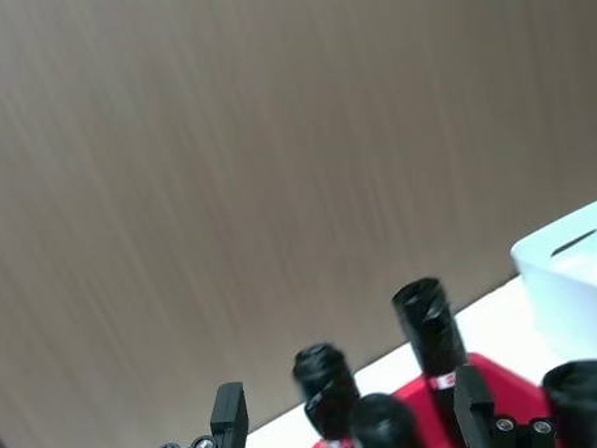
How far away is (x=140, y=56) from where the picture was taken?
475 millimetres

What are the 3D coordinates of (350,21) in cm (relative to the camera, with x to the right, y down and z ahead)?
(5.6, -21.5, 54.3)

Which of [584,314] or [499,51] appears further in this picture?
[499,51]

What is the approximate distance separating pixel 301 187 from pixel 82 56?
9.38 inches

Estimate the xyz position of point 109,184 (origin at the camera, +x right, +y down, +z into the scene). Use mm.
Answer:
(-173, -36, 482)

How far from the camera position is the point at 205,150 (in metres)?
0.510

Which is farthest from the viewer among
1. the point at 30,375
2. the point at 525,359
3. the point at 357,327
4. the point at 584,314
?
the point at 357,327

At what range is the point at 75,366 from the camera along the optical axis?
0.495m

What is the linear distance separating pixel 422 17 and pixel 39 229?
17.76 inches

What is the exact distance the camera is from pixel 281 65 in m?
0.524

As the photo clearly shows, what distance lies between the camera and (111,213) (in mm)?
487

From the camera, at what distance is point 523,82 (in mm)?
638

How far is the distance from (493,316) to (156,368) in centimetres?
39.7

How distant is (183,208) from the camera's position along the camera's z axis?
510mm

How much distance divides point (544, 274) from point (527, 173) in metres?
0.234

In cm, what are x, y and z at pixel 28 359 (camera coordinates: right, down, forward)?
(-24.4, 12.3, 47.8)

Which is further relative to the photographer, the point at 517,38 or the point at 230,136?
the point at 517,38

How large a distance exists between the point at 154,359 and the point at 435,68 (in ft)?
1.454

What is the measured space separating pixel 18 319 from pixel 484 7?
0.596 m

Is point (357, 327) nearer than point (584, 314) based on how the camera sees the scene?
No

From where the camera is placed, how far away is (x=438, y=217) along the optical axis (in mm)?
625

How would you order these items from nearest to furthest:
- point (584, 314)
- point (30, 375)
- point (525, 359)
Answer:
point (584, 314), point (30, 375), point (525, 359)

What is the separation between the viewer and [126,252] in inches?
19.56
